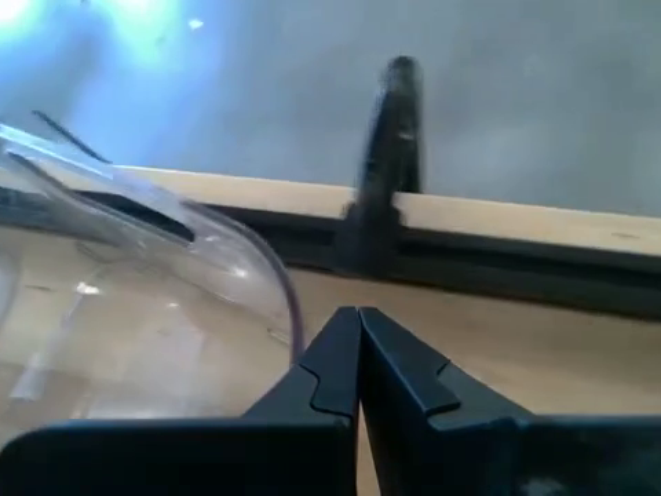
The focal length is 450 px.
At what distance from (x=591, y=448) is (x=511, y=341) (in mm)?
153

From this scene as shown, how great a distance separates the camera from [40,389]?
211 mm

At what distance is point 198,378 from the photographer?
0.198 metres

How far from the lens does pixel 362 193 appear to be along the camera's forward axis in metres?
0.188

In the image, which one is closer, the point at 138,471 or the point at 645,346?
the point at 138,471

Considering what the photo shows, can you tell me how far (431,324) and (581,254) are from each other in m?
0.063

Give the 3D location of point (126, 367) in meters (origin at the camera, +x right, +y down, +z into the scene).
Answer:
(-0.096, 0.056, 0.207)

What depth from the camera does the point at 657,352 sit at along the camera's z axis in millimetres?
165

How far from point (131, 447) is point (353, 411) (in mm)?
33

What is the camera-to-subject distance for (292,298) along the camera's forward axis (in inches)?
7.92

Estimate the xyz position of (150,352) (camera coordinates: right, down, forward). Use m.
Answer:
(-0.085, 0.049, 0.207)

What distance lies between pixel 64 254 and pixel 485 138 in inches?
8.88

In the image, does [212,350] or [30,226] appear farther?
[30,226]

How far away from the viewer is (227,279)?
0.691ft

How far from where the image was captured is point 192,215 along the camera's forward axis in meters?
0.211

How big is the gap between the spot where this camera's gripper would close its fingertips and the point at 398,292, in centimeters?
8.6

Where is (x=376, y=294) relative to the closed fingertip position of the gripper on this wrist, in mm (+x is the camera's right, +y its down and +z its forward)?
(12, 2, 85)

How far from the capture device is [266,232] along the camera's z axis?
0.207 meters

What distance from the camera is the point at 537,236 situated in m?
0.175

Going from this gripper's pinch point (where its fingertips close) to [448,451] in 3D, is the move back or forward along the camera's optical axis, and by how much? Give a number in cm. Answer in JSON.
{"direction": "back", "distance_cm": 5.9}

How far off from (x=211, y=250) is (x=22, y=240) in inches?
4.74

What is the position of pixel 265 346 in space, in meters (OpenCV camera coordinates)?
(-0.029, 0.044, 0.197)

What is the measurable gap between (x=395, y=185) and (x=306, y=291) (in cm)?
6.1

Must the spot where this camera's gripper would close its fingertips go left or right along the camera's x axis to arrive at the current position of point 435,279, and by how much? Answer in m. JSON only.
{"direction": "right", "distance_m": 0.036}

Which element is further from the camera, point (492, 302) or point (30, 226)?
point (30, 226)

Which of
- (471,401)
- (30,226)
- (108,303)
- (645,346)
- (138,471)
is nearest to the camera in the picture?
(138,471)

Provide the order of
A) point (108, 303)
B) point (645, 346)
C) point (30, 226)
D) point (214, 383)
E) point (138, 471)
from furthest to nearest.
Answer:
point (30, 226)
point (108, 303)
point (214, 383)
point (645, 346)
point (138, 471)
